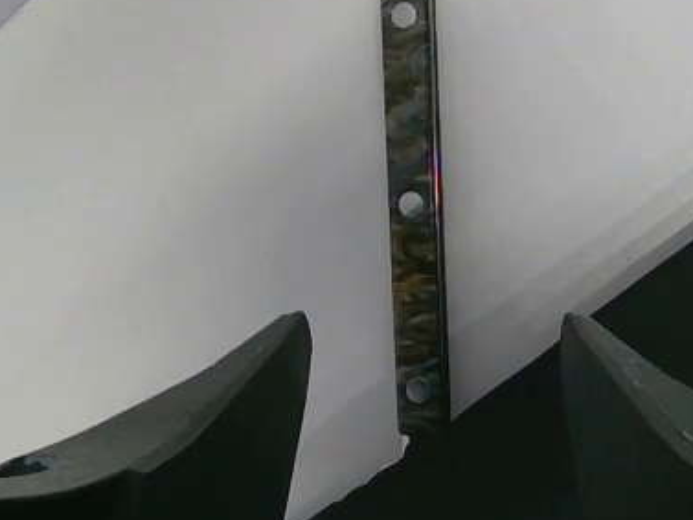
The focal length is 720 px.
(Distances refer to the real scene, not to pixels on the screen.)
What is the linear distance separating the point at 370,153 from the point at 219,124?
0.144ft

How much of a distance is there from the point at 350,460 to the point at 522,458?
0.047 meters

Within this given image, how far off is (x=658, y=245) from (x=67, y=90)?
0.169 m

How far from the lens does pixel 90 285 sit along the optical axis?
0.716 ft

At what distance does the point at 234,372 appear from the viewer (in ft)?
0.369

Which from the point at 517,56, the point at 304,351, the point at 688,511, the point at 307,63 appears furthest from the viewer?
the point at 307,63

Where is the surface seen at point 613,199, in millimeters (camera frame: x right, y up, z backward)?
(62, 14, -162)

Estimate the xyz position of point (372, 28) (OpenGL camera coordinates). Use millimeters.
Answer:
(7, 59, -182)

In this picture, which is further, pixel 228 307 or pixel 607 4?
pixel 228 307

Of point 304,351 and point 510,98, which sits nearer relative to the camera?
point 304,351

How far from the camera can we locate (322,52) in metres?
0.187

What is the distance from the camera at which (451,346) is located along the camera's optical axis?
0.591 ft

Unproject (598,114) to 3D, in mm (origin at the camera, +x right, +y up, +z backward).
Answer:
(59, 34, -162)

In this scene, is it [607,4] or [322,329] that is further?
[322,329]

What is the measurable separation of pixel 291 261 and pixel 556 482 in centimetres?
8.7

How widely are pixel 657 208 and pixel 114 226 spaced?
0.147 m

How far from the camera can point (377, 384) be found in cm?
18.8

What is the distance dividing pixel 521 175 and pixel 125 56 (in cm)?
11.6

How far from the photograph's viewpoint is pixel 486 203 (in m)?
0.174

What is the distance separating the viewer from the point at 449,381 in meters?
0.180

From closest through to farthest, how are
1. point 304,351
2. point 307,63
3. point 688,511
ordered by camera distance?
point 688,511 → point 304,351 → point 307,63

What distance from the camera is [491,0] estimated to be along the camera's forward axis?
17.0 centimetres

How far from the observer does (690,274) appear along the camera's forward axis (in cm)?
15.4
